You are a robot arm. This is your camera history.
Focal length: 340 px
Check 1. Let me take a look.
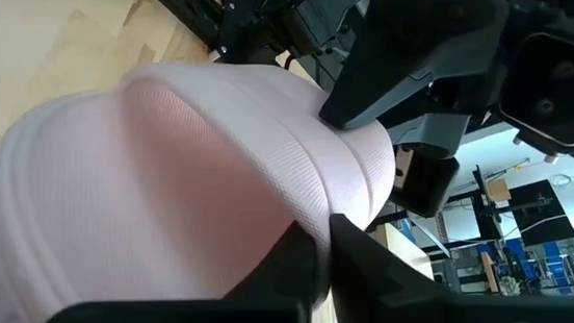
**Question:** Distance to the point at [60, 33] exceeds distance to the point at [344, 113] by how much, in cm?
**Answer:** 18.3 centimeters

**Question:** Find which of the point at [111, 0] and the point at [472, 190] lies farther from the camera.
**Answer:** the point at [472, 190]

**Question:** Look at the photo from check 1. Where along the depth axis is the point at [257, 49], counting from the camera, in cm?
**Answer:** 50.2 centimeters

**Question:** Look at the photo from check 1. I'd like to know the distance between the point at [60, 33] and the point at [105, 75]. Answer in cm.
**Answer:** 5.0 centimeters

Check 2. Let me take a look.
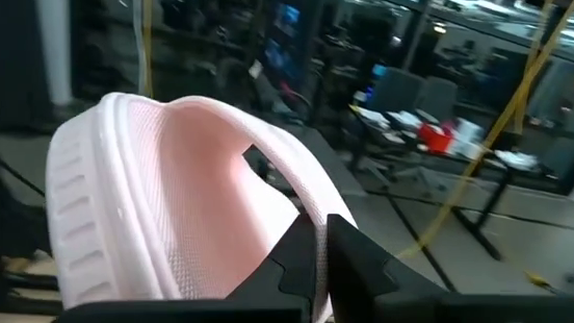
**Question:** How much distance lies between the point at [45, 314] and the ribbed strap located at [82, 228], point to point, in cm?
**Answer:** 65.1 centimeters

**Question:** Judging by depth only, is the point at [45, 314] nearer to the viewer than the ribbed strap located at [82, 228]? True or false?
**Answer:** false

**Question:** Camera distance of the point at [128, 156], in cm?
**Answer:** 10.6 centimeters

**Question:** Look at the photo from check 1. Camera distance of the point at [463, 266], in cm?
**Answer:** 298.9 centimeters

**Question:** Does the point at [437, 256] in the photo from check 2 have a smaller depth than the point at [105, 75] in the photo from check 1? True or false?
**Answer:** false

